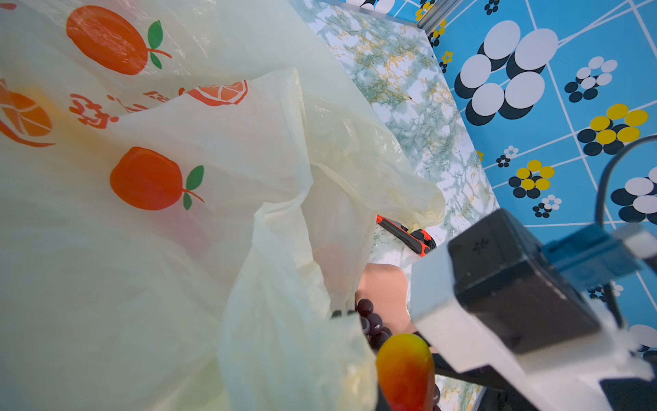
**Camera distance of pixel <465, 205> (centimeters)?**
Maybe 51.2 cm.

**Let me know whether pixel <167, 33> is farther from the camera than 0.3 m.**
No.

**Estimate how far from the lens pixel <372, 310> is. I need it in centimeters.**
Around 26.0 cm.

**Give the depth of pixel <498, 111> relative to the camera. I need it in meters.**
Roughly 0.604 m from the viewpoint.

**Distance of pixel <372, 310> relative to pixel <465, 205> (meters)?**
Roughly 0.359 m.

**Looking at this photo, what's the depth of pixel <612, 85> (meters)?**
I'd say 0.451 m.

